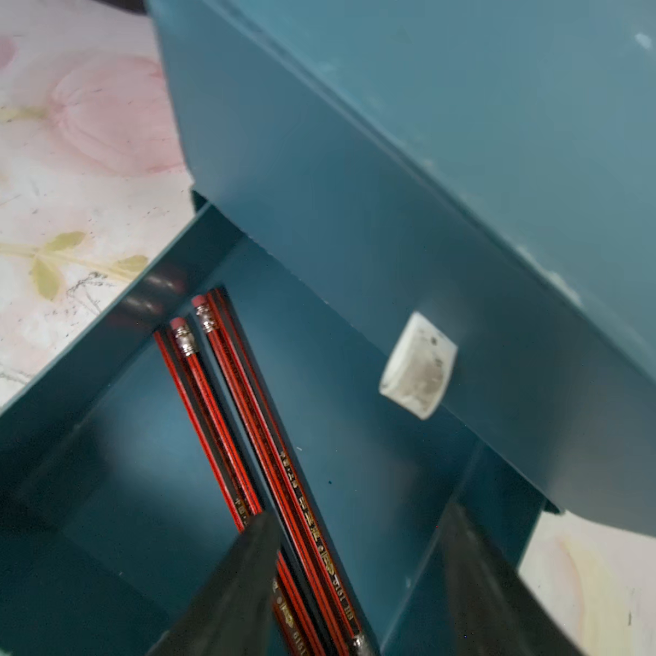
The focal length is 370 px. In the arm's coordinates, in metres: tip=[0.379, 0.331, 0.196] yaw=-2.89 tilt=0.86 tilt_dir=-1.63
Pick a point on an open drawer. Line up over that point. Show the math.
Open drawer: at (7, 510)
Spot straight below the gripper: (292, 497)
Gap right in the image ≈ -0.116 m
Gap up in the image ≈ -0.004 m
Image right, in the arm's axes = (cos(yaw), sin(yaw)) = (cos(-2.89), sin(-2.89)) = (-0.969, -0.249)
Image up, in the arm's axes = (-sin(yaw), cos(yaw)) = (0.249, -0.969)
Move = gap right · image right + gap up · image up = -0.116 · (-0.969, -0.249) + (-0.004) · (0.249, -0.969) = (0.111, 0.033) m
Goal = tip + move = (0.379, 0.331) + (0.111, 0.033) = (0.490, 0.364) m
Distance to move = √(0.111² + 0.033²) = 0.116 m
Lined up to begin with (within 0.02 m)? 0.116 ≥ 0.02, so no
